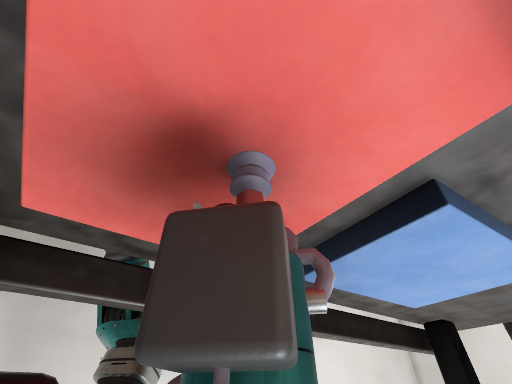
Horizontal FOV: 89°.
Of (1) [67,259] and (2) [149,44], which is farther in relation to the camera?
(1) [67,259]

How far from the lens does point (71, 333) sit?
91.8 cm

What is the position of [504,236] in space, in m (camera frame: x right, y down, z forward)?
(0.227, 0.041, 0.240)

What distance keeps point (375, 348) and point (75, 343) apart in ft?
5.661

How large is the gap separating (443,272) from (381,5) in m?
0.322

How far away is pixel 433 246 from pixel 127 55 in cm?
28.6

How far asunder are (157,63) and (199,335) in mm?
86

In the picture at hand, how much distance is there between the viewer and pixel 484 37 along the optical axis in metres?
0.085

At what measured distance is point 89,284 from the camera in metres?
0.304

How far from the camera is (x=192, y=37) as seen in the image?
8.5cm

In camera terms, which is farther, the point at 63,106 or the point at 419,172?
the point at 419,172

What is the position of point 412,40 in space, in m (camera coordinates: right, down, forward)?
(0.051, -0.050, 0.086)

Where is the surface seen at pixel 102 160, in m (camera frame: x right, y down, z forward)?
(-0.075, -0.015, 0.127)

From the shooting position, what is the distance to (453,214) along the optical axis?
209mm

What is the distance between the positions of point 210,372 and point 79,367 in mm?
1144

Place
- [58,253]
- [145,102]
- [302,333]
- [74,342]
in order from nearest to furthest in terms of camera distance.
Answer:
1. [302,333]
2. [145,102]
3. [58,253]
4. [74,342]

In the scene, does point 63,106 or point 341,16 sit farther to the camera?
point 63,106

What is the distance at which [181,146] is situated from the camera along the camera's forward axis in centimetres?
12.1

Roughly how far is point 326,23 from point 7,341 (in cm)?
120.8

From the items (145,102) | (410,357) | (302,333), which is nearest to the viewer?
(302,333)

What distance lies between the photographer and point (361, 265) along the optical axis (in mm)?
286

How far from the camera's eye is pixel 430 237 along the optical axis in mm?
238

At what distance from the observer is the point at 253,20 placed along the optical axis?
3.20 inches
